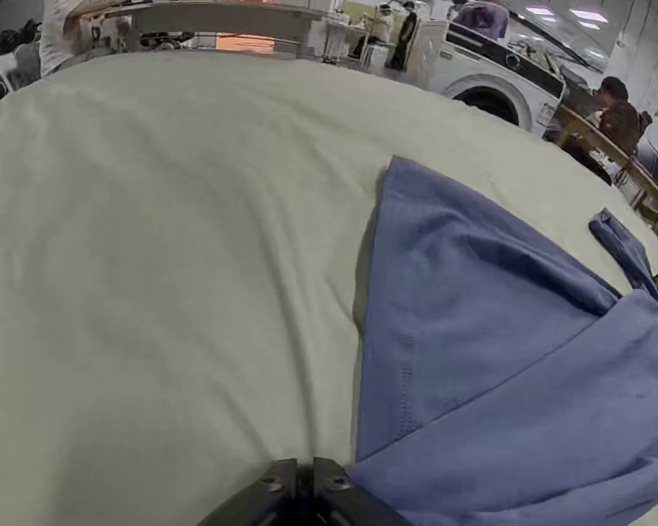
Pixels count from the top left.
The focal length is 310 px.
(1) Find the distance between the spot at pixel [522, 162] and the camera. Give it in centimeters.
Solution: 46.2 centimeters
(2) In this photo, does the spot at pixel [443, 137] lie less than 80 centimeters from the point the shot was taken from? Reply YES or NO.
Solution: YES
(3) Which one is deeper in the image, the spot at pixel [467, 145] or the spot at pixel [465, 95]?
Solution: the spot at pixel [465, 95]
